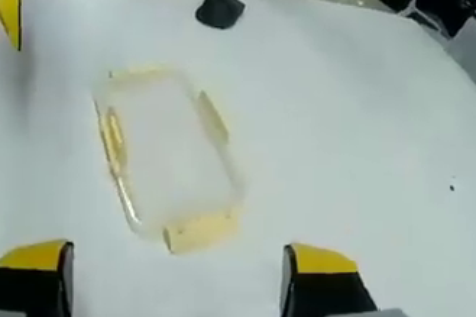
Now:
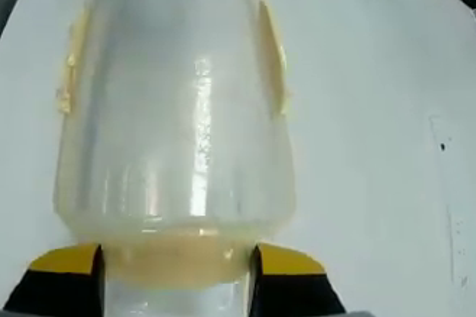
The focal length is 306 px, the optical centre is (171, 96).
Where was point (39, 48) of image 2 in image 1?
hidden
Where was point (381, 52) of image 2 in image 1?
[373, 118]
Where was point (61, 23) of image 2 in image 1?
[25, 215]
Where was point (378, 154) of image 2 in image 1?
[407, 230]
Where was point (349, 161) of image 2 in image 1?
[388, 254]
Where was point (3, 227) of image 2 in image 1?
out of view
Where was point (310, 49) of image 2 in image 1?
[316, 153]
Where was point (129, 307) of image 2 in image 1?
out of view
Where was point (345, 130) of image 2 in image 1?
[375, 226]
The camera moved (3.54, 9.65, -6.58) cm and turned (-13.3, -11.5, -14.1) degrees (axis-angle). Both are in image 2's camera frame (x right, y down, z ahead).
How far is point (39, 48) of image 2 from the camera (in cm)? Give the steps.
Match in image 1: hidden, so can't triangulate
Depth ≈ 29.4 cm
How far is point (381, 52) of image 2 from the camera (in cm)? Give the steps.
Match in image 1: (373, 118)
Lens distortion: too large to triangulate
Depth ≈ 37.5 cm
